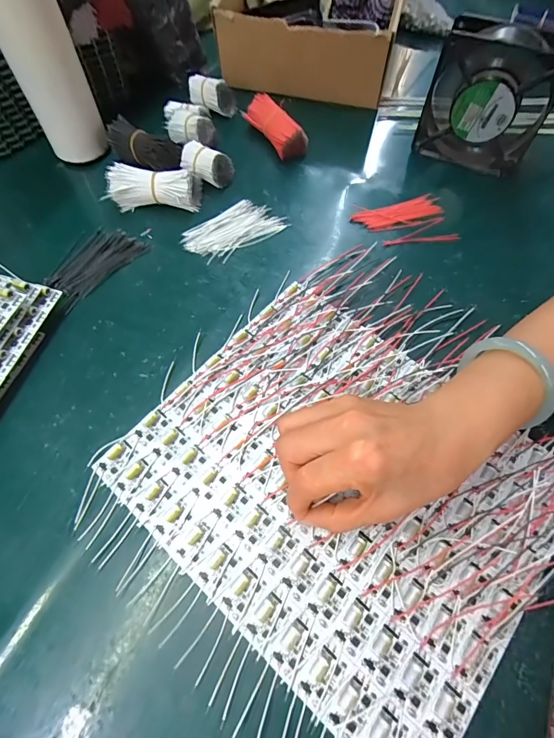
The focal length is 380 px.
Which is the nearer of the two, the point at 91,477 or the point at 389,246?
the point at 91,477

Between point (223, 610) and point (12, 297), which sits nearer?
point (223, 610)

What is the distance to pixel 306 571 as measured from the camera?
0.26 m

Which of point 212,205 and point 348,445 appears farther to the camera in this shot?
point 212,205

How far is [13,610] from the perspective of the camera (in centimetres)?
24.8

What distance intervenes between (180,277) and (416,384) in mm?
244

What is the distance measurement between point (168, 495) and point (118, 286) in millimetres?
205

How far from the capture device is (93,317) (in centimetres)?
34.7

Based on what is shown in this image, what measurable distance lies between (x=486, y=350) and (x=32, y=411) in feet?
1.17

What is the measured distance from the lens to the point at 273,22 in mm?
401

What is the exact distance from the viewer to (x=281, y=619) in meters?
0.25

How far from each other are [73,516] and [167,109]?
0.46 m

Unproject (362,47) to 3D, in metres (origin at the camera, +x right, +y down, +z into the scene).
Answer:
(0.093, -0.347, 0.407)

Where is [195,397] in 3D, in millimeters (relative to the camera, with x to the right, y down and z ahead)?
(-68, 24, 315)

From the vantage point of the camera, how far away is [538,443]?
297 mm

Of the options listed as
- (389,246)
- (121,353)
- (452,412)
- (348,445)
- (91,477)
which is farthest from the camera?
(389,246)

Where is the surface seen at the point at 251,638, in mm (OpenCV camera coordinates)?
(-16, 172, 241)

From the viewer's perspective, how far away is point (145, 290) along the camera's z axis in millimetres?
362

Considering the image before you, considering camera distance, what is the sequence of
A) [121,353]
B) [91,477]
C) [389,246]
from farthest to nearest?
[389,246]
[121,353]
[91,477]

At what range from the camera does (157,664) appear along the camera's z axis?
9.20 inches

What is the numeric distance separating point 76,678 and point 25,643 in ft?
0.13

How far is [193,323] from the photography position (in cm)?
34.8

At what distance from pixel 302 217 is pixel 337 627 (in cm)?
37.1
